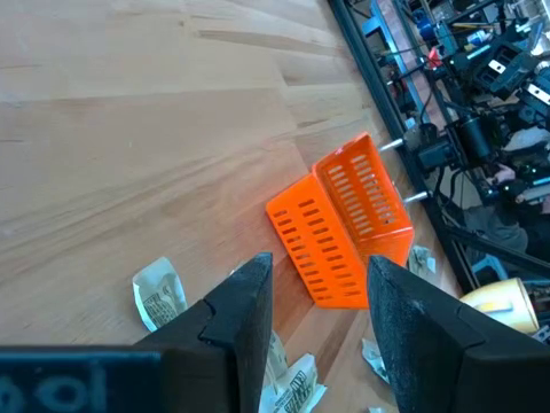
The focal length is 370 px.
the camera and the spot at 221,70 more than 21 cm apart?
a. No b. Yes

b. Yes

Need the closer of the spot at 303,171 and the spot at 72,218 to the camera.
a. the spot at 303,171 b. the spot at 72,218

b. the spot at 72,218

From the camera, how far is the spot at 49,32?
a. 77.2 cm b. 48.2 cm c. 30.1 cm d. 18.8 cm

d. 18.8 cm

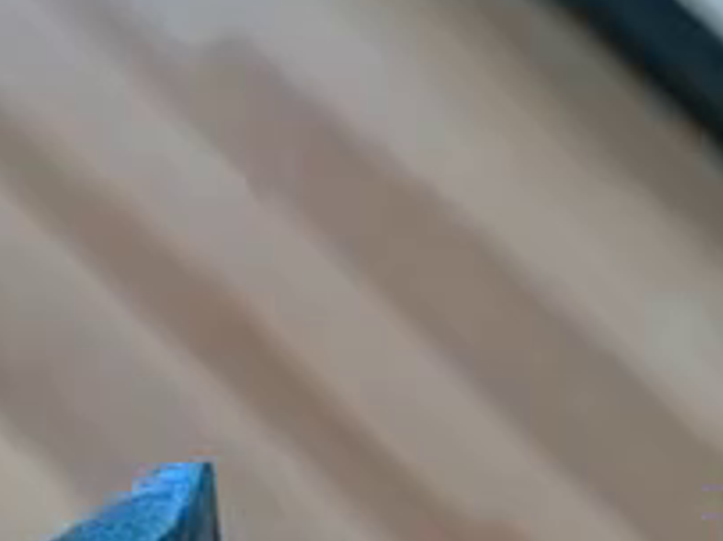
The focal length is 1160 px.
the camera and the spot at 58,233 more than 40 cm apart?
a. Yes b. No

b. No

From the camera, how far is the spot at 635,500?
a. 19.3 cm b. 29.5 cm

b. 29.5 cm

